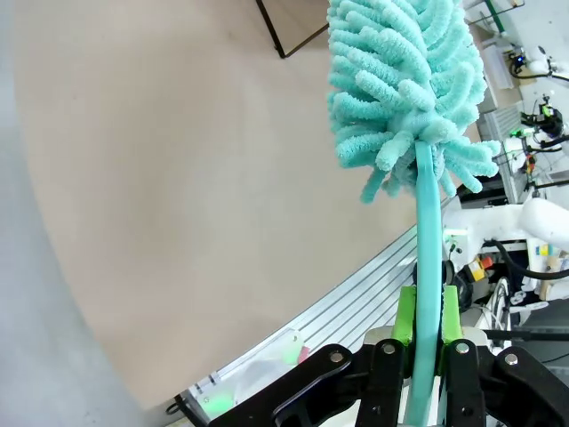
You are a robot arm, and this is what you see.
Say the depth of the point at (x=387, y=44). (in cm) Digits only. 12.8
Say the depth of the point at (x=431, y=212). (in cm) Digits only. 12.7
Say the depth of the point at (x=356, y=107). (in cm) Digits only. 14.0
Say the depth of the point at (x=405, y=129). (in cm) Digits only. 13.5
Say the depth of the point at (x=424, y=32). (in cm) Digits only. 13.7
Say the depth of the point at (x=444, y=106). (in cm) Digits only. 13.3
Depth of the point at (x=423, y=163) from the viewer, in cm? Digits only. 13.1
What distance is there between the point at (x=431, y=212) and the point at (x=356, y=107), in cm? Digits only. 5.9
